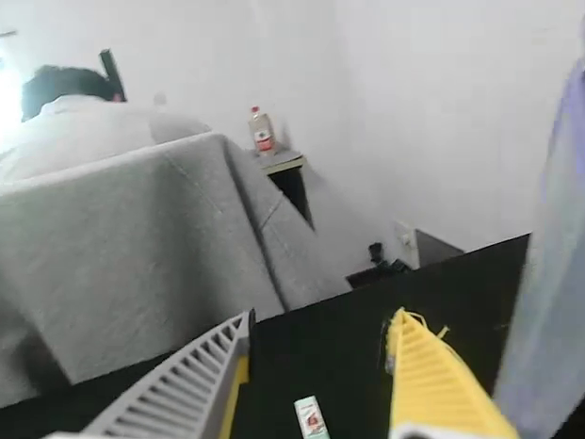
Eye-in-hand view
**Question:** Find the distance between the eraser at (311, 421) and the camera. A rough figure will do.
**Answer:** About 14 inches.

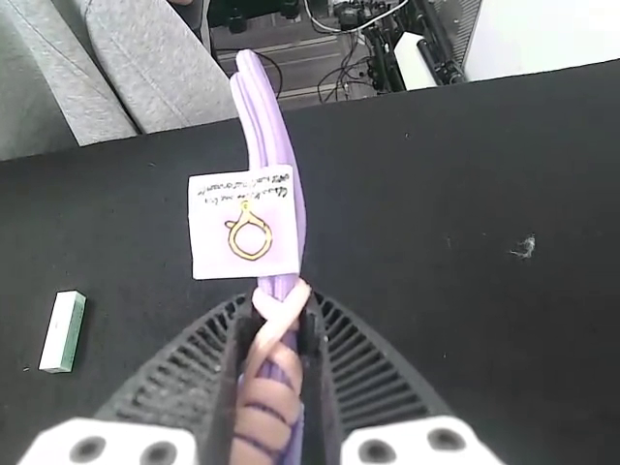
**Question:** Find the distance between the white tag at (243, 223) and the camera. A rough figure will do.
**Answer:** About 5 inches.

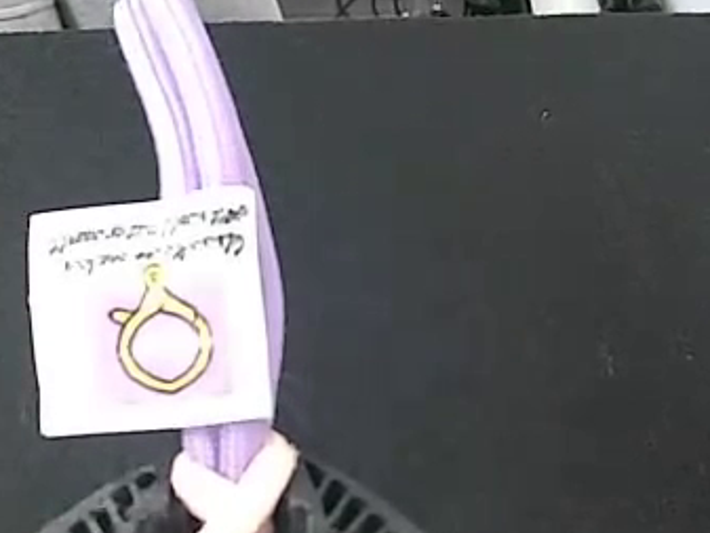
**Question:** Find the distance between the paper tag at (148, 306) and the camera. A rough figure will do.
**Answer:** About 5 inches.

